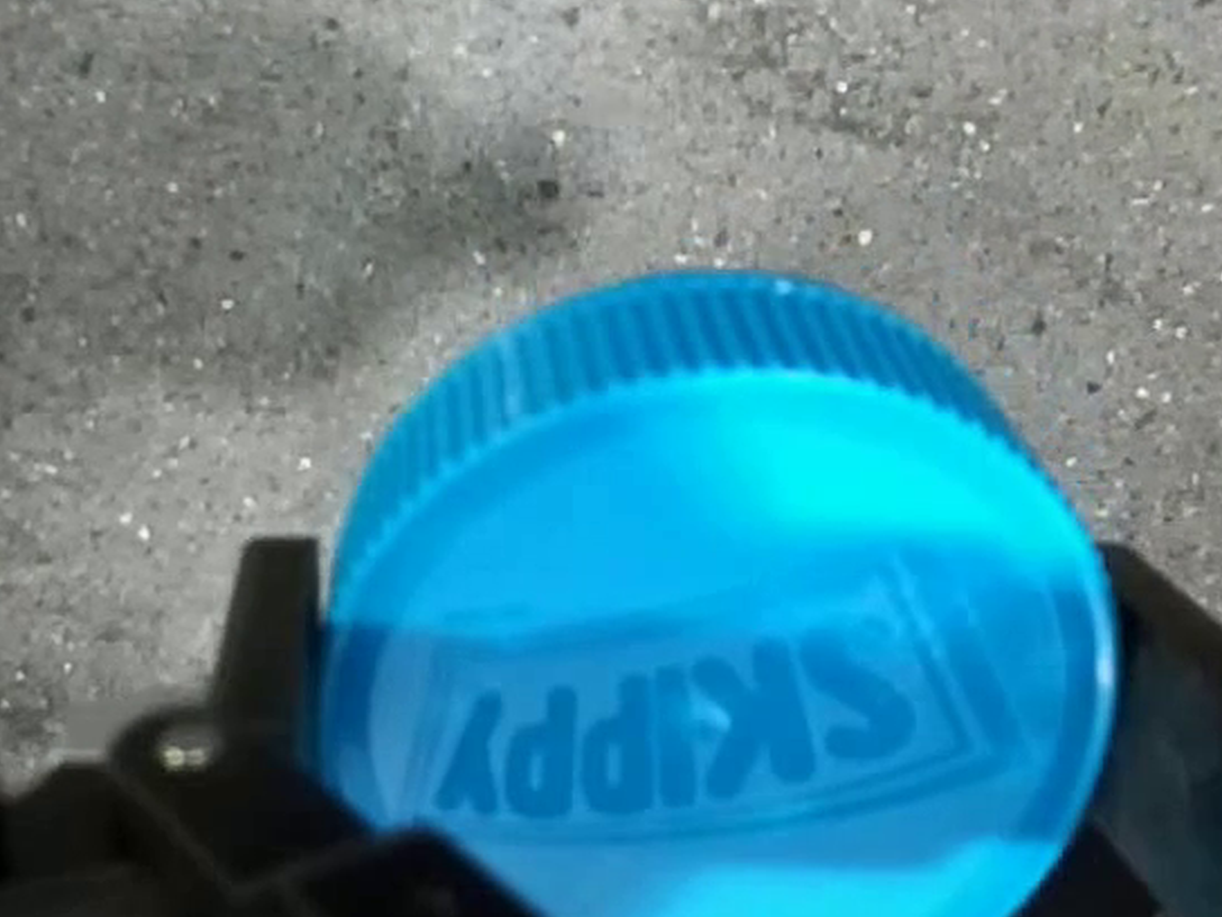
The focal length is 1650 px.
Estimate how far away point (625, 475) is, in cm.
13.6
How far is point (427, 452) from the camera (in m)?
0.140
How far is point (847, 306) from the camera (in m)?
0.145
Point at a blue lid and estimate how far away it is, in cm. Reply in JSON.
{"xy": [717, 700], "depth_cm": 14.3}
